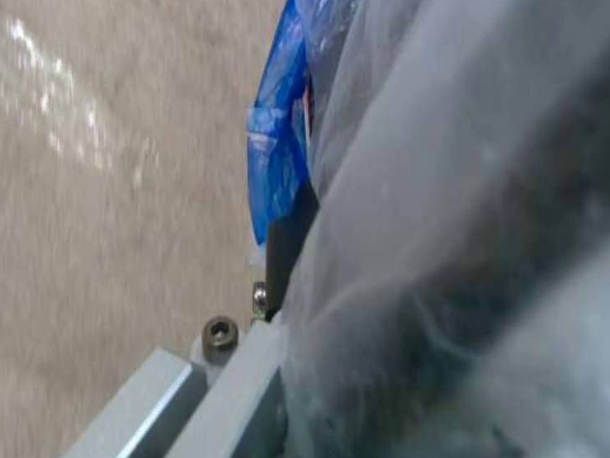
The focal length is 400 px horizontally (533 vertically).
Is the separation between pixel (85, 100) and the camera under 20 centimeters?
no
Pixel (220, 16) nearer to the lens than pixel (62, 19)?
no
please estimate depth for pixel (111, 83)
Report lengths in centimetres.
about 29.9 centimeters
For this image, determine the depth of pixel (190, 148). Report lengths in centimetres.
about 33.0 centimeters
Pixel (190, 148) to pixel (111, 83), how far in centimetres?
about 7.1 centimeters
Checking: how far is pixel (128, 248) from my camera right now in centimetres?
about 31.2 centimeters
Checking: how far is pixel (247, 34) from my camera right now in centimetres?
about 34.8 centimeters
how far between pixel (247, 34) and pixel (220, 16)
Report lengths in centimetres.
about 2.5 centimeters
